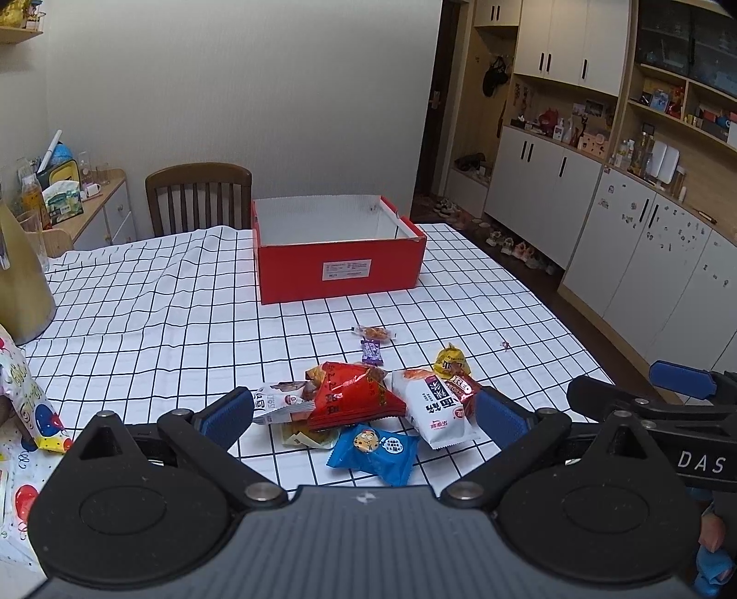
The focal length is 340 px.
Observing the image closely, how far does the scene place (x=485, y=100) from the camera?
2.720m

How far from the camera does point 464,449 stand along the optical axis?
0.365 metres

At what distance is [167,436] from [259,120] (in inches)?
52.89

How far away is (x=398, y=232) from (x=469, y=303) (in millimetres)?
191

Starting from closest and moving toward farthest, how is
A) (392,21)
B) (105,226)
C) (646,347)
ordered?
1. (105,226)
2. (392,21)
3. (646,347)

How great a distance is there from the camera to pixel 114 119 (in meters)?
0.886

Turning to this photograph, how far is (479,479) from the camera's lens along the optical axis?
6.3 cm

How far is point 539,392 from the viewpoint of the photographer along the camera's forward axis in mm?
446

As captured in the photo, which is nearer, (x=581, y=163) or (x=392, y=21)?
(x=392, y=21)

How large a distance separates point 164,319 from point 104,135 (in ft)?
3.392

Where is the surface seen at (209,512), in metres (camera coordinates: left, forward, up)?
(0.028, 0.050, -0.037)

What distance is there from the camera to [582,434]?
0.264 feet

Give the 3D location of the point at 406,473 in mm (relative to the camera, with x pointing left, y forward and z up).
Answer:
(-41, 309, -163)

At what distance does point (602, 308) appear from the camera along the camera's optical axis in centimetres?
180.7

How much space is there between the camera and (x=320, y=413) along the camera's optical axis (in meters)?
0.336

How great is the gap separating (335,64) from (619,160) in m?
1.741

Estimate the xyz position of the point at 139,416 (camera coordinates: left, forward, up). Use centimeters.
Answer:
(27.3, 33.9, -13.3)

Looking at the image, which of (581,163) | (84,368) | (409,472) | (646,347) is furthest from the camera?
(581,163)

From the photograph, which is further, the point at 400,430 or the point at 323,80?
the point at 323,80

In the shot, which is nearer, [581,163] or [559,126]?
[581,163]

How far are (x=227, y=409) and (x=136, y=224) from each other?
1434 mm

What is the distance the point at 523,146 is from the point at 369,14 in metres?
1.678

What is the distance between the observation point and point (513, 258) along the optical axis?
8.201 ft
